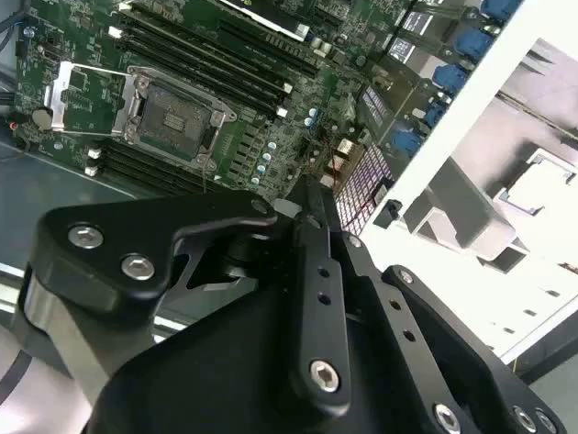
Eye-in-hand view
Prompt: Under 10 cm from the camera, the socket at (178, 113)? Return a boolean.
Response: false

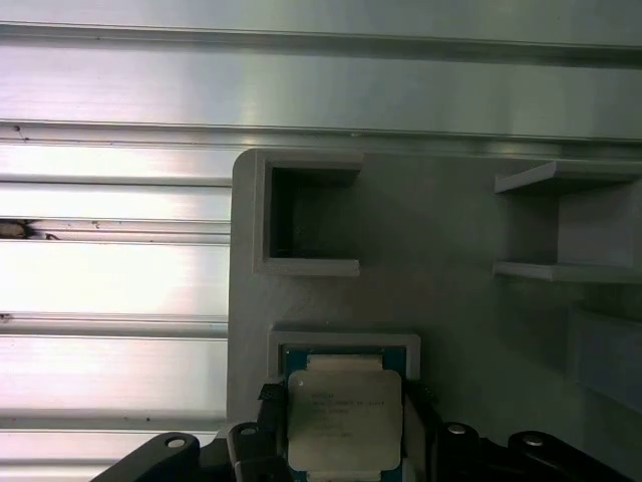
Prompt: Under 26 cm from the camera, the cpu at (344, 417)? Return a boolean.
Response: true

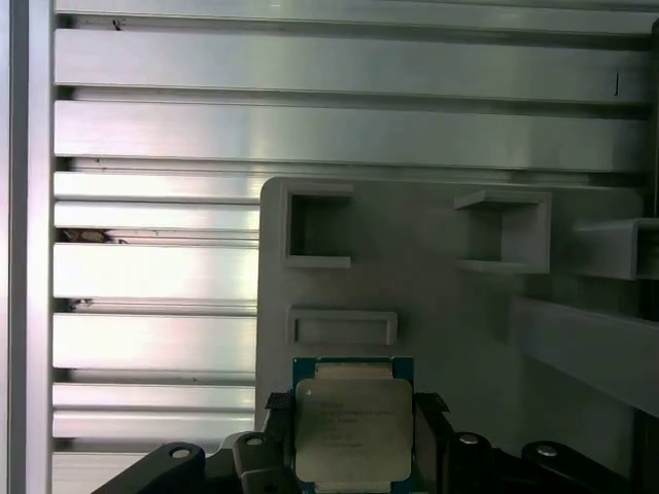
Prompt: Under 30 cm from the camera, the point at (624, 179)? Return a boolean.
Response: true

